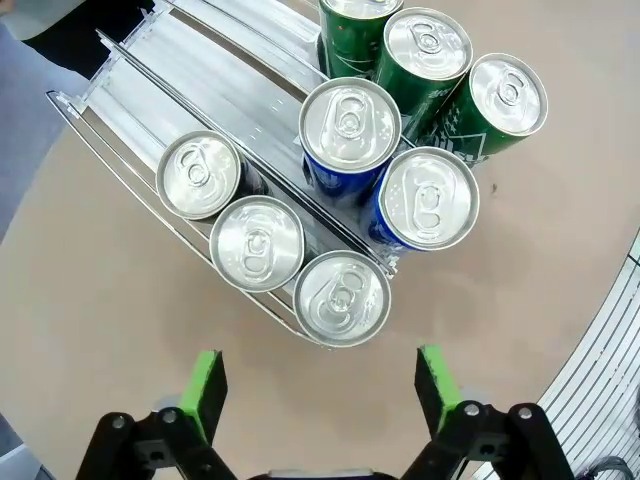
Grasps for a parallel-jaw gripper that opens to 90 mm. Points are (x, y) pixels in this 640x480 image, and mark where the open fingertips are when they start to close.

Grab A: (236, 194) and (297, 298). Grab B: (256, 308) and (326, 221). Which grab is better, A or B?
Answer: B

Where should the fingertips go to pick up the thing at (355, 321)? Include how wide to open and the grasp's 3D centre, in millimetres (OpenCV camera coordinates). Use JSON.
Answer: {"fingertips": [[228, 290], [305, 199]], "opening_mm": 75, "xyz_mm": [-34, 2, 219]}

